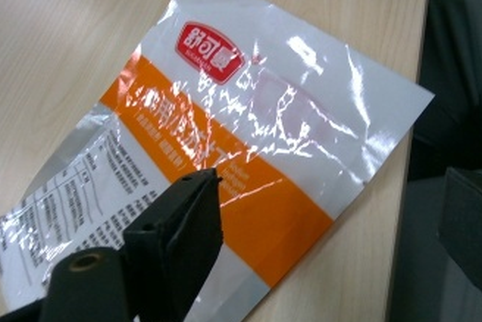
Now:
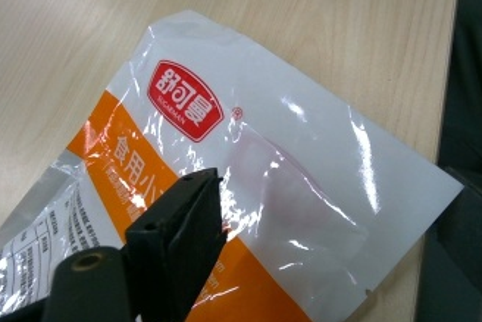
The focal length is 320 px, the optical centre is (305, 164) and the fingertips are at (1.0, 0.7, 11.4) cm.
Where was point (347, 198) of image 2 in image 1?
[347, 117]
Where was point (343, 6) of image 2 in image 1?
out of view
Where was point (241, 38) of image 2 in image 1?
[257, 1]
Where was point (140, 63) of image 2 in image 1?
[167, 27]
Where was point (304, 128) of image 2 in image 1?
[312, 66]
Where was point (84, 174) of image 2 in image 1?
[117, 121]
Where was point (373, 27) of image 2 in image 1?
out of view
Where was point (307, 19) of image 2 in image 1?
out of view
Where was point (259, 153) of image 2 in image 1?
[275, 88]
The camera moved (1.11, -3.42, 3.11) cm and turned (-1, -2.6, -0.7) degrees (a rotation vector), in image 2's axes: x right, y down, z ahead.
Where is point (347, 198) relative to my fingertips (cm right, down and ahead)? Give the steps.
In image 1: (347, 117)
Lens distortion: small
Corrected for the turn = (347, 117) rotated by (1, 2.6, 0.7) degrees = (363, 112)
Shift in y = 112 - 198 = -86 px
Pixels from centre = 112 - 164 = -52 px
Depth = (focal length * move down - pixels from centre * move ahead) / shift = (320 * (-3.42) - (-52) * 3.11) / (-86) = (-1094.4 - (-161.72)) / (-86) = -932.68 / (-86) = 10.8 cm
Right of the camera = (x - centre x) * depth / focal length = (347 - 305) * 10.8 / 320 = 1.4 cm
Down from the camera = (y - centre y) * depth / focal length = (198 - 164) * 10.8 / 320 = 1.1 cm
From the fingertips = (right, down, depth) - fingertips = (1.4, 1.1, 10.8) - (1.0, 0.7, 11.4) = (0.4, 0.4, -0.6) cm
Is that point where the fingertips would close? yes
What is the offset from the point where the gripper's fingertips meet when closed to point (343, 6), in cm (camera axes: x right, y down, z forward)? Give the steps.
In image 1: out of view, so can't triangulate
Depth by eye ~ 15.5 cm
Right of the camera = (x - centre x) * depth / focal length = (343 - 305) * 15.5 / 320 = 1.8 cm
Down from the camera = (y - centre y) * depth / focal length = (6 - 164) * 15.5 / 320 = -7.7 cm
From the fingertips = (right, down, depth) - fingertips = (1.8, -7.7, 15.5) - (1.0, 0.7, 11.4) = (0.8, -8.4, 4.1) cm
Is that point where the fingertips would close? no
